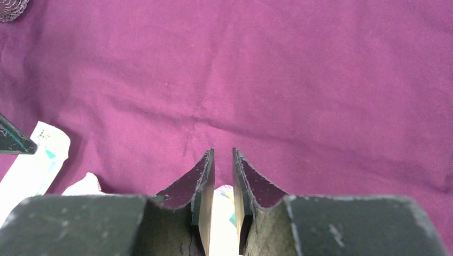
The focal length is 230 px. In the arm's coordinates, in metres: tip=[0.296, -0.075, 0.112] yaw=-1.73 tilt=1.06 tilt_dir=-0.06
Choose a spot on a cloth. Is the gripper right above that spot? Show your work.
Cloth: pixel (309, 81)
Where the gripper would land: (239, 159)
Error right in the image ≈ 0.077 m
Error up in the image ≈ 0.083 m
Image right, in the arm's axes = (cos(yaw), sin(yaw)) = (cos(-1.73), sin(-1.73)) = (-0.159, -0.987)
Image up, in the arm's axes = (-sin(yaw), cos(yaw)) = (0.987, -0.159)
Move = error right × image right + error up × image up = 0.077 × (-0.159, -0.987) + 0.083 × (0.987, -0.159) = (0.070, -0.089) m
Target = tip + move = (0.296, -0.075) + (0.070, -0.089) = (0.366, -0.164) m
Distance to move = √(0.070² + (-0.089)²) = 0.113 m
Lined up (within 0.02 m)? 0.113 ≥ 0.02, so no
